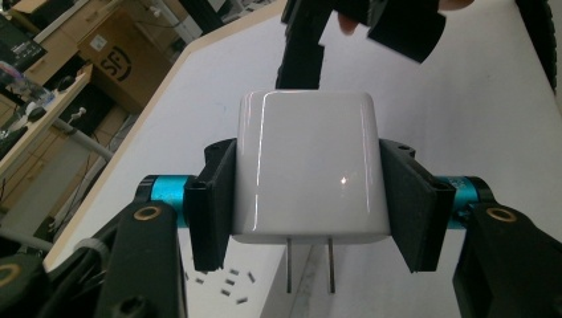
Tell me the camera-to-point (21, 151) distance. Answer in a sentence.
From where the picture was taken, point (21, 151) is about 1116 mm away.
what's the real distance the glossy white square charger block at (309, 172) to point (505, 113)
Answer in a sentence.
Taking depth into account, the glossy white square charger block at (309, 172) and point (505, 113) are 173 mm apart.
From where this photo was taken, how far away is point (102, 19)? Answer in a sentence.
Measured from the camera, point (102, 19) is 2380 mm away.
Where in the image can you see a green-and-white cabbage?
I'd need a view that shows the green-and-white cabbage, and this one doesn't.
